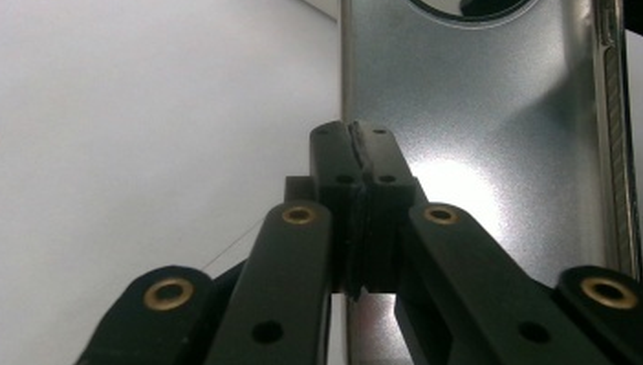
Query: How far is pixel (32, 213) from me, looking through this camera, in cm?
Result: 21 centimeters.
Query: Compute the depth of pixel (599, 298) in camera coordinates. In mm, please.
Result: 60 millimeters.
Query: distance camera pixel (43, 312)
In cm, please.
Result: 18 centimeters.
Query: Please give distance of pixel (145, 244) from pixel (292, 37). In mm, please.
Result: 208 millimeters.
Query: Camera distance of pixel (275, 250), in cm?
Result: 7 centimeters.
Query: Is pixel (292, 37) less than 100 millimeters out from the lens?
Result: No.
